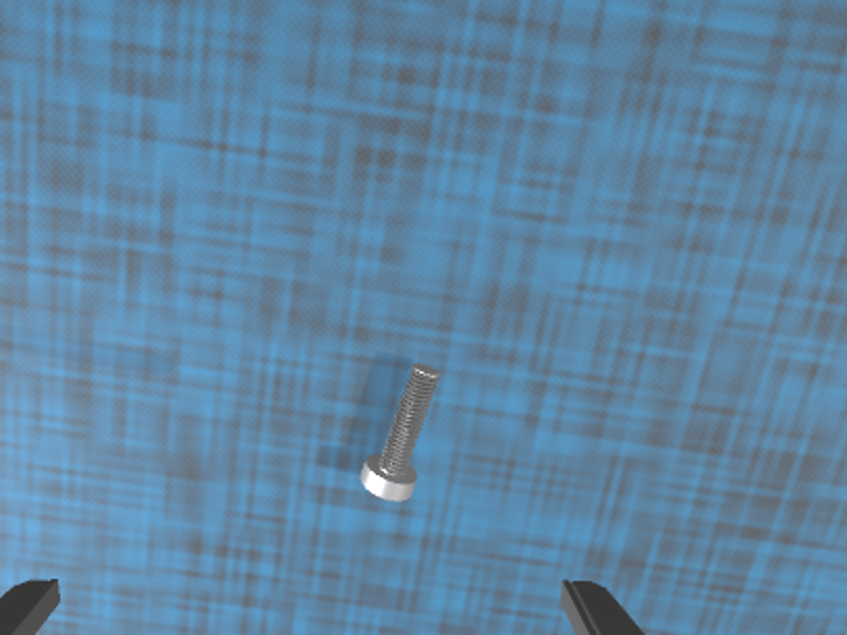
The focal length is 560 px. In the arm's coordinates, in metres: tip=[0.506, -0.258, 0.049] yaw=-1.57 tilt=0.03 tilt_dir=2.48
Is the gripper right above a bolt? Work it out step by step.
Bolt: at (393, 467)
Going straight down, the gripper lands at: (341, 409)
Gap right in the picture ≈ 0.015 m
Gap up in the picture ≈ -0.012 m
Picture right, in the arm's axes = (cos(yaw), sin(yaw)) = (cos(-1.57), sin(-1.57)) = (0.001, -1.000)
Picture up, in the arm's axes = (-sin(yaw), cos(yaw)) = (1.000, 0.001)
Move = gap right · picture right + gap up · picture up = 0.015 · (0.001, -1.000) + (-0.012) · (1.000, 0.001) = (-0.012, -0.015) m
Target = tip + move = (0.506, -0.258) + (-0.012, -0.015) = (0.494, -0.273) m
Distance to move = √((-0.012)² + (-0.015)²) = 0.019 m
Lined up (within 0.02 m)? 0.019 < 0.02, so yes
